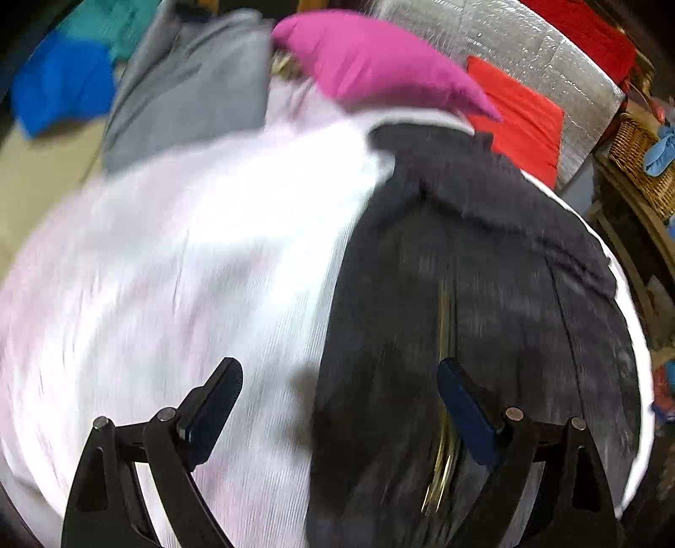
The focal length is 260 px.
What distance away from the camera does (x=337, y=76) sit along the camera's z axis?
297 millimetres

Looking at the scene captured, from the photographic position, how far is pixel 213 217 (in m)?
0.20

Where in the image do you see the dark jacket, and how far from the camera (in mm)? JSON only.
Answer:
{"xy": [485, 295], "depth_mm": 198}

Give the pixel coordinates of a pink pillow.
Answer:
(379, 63)

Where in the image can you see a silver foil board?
[548, 55]

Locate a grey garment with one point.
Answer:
(190, 84)

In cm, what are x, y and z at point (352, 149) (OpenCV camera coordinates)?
(2.0, -18.5, 30.7)

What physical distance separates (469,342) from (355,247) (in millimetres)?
110

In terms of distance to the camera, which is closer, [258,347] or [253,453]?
[253,453]

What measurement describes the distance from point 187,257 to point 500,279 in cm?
27.9

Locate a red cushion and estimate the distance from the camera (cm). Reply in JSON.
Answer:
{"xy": [519, 118], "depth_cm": 55.9}

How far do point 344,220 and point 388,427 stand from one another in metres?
0.17

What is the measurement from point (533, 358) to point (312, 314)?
0.19m

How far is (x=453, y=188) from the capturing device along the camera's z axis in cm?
23.4

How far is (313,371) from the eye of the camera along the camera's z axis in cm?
15.3

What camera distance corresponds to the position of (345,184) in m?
0.25

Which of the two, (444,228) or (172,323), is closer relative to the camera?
(172,323)

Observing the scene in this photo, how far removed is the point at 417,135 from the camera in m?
0.31

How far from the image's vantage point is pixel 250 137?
0.30m

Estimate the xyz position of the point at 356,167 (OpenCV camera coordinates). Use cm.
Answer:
(2.2, -14.2, 27.8)

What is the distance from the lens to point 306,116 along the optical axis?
1.241 feet

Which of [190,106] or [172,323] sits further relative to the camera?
[190,106]

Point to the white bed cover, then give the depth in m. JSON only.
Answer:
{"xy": [190, 261], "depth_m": 0.178}
